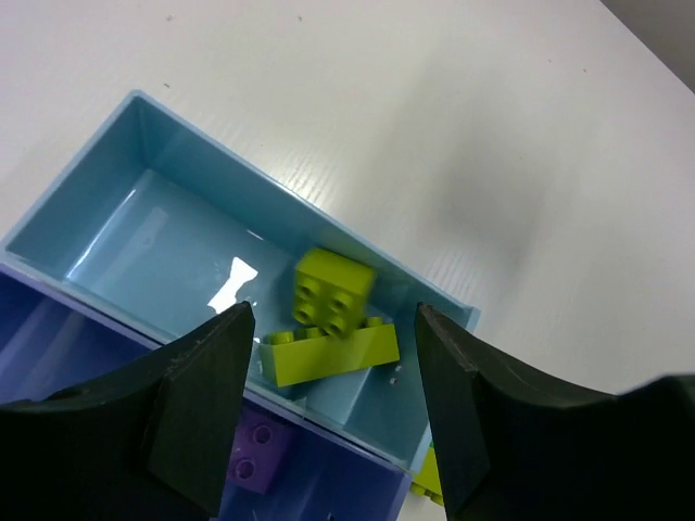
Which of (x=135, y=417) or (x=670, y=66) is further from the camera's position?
(x=670, y=66)

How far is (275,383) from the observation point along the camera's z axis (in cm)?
19.5

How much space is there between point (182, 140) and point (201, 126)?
0.225 ft

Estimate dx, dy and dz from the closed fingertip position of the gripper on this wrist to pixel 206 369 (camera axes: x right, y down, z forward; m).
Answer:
(-0.029, 0.008, -0.044)

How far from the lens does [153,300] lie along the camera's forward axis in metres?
0.204

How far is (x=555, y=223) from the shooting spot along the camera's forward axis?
315 mm

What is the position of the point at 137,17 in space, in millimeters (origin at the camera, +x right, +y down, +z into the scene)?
(-117, -132, 229)

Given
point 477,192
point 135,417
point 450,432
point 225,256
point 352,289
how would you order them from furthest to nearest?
point 477,192, point 225,256, point 352,289, point 450,432, point 135,417

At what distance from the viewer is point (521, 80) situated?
0.329 meters

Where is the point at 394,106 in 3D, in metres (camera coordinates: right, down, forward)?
(0.028, -0.102, 0.280)

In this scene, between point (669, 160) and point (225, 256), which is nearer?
point (225, 256)

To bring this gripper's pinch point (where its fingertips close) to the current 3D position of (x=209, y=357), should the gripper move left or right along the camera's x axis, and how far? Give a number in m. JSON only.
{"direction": "left", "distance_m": 0.029}

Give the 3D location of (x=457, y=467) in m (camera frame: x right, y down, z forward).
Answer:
(0.024, 0.046, 0.095)

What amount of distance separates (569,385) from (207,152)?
14.9 centimetres

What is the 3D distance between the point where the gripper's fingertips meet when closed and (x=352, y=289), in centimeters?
3.5

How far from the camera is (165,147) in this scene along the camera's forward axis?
183 millimetres

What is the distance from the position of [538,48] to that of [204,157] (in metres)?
0.299

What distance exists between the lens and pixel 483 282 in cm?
28.2

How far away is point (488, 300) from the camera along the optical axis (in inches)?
11.04

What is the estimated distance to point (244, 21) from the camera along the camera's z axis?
252 mm

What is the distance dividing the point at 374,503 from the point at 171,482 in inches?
4.34

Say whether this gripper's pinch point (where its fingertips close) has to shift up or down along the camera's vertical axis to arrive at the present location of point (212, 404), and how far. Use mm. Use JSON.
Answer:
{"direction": "down", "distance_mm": 18}

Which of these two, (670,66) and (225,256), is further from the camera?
(670,66)

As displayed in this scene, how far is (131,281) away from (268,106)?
124 mm

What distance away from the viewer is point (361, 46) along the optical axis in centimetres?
27.9

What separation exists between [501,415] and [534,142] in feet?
0.989

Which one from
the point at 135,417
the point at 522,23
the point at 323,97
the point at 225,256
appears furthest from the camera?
the point at 522,23
